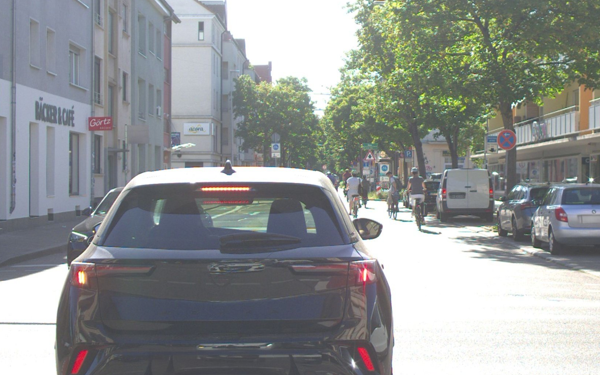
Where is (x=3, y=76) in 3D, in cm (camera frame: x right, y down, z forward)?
(-716, -265, 3051)

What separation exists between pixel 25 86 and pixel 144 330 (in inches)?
1081

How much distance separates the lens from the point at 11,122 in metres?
32.2

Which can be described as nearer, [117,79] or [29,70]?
[29,70]

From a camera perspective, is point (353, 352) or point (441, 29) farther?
point (441, 29)

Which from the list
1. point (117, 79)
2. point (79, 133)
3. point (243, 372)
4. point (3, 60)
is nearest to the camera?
point (243, 372)

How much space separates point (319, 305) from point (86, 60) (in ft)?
122

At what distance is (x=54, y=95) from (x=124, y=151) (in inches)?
525

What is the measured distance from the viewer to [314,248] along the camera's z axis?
6.51m

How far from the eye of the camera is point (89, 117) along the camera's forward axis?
41.5 meters

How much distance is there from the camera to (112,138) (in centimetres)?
4717

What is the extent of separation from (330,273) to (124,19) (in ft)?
147

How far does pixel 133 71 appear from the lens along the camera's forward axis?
170ft

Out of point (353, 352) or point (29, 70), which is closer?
point (353, 352)

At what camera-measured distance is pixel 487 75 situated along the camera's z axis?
117 feet

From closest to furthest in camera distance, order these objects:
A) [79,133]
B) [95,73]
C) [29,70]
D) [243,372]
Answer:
1. [243,372]
2. [29,70]
3. [79,133]
4. [95,73]

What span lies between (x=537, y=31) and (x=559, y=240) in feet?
36.4

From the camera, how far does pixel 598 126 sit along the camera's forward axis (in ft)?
168

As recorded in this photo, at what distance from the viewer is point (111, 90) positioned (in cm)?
4718

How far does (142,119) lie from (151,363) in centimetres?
4859

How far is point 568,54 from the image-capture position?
114 ft

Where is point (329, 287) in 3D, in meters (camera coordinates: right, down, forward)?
(0.15, 0.49, 6.26)

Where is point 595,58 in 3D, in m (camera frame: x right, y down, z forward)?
(8.49, -3.67, 36.04)
